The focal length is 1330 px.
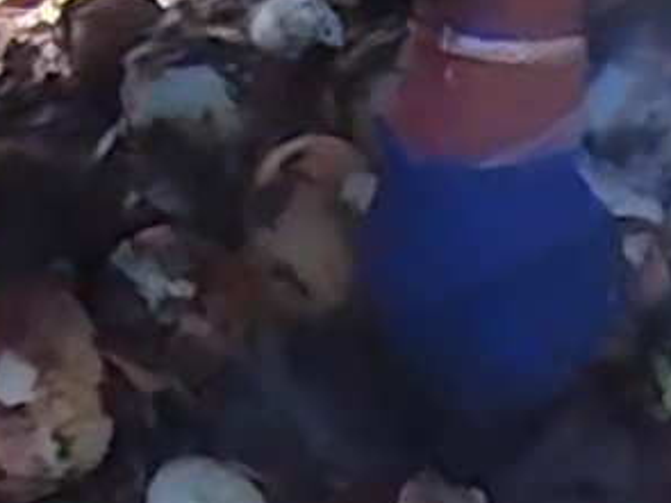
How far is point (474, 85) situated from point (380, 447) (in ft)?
0.51

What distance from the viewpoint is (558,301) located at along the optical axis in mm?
471

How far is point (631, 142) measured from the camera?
56.1cm

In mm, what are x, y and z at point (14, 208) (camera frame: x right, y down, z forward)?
(-122, -16, 532)

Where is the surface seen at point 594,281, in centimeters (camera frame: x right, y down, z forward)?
(9.1, 1.0, 46.3)

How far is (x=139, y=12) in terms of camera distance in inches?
24.25

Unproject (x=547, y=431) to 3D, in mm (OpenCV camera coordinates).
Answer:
(77, 65, 475)

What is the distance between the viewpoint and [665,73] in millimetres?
577

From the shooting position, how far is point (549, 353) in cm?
47.4

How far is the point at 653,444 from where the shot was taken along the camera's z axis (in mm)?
464

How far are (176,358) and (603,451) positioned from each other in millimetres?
160

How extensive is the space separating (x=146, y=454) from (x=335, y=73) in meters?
0.18

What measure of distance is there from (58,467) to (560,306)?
0.607 ft

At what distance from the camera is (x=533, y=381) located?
478 millimetres

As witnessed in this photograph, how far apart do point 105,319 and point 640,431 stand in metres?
0.20

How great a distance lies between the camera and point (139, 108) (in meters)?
0.58

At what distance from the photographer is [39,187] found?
543 millimetres
